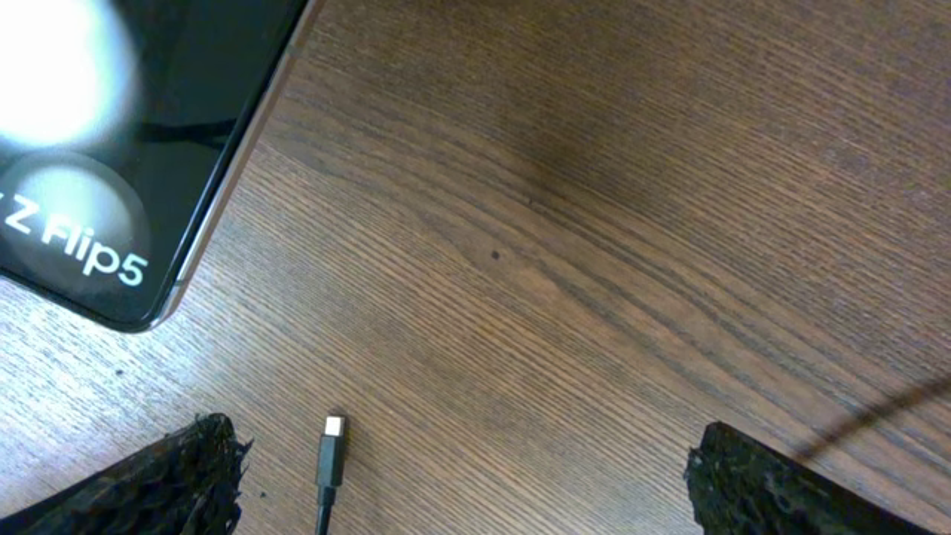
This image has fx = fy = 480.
- How far in front of the tool tip does the thin charger near (330, 452) sit along the tool axis, ignoring sideways offset? Reply in plain English.
- 6.2 centimetres.
- For this frame, decide whether the end effector is aligned with the thin charger near (330, 452) to within 4.2 centimetres. (Y/N)
- N
